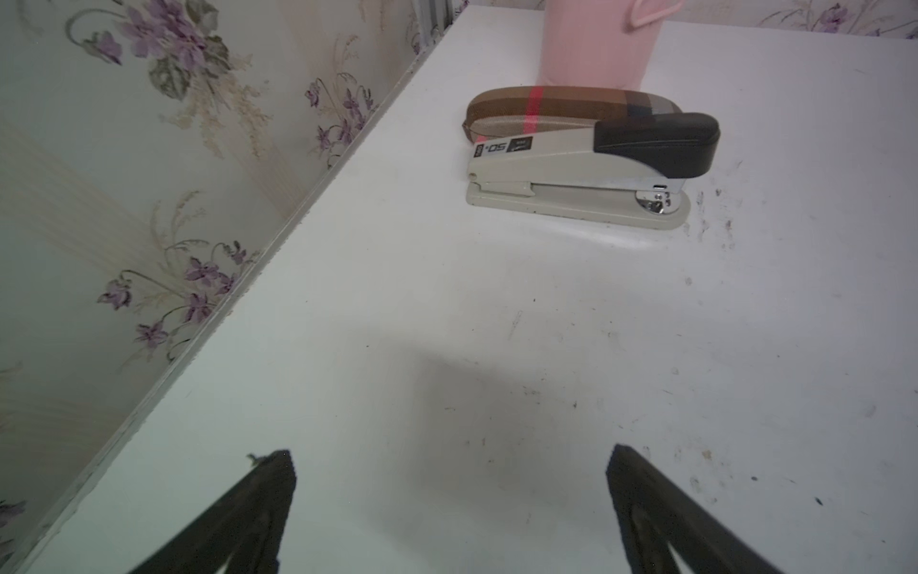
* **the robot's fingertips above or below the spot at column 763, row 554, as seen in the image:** Above
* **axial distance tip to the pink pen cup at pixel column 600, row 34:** 215 mm
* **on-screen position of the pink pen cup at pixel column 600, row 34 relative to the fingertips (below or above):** Above
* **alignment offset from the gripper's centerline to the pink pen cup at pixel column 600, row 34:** Right 105 mm and up 132 mm
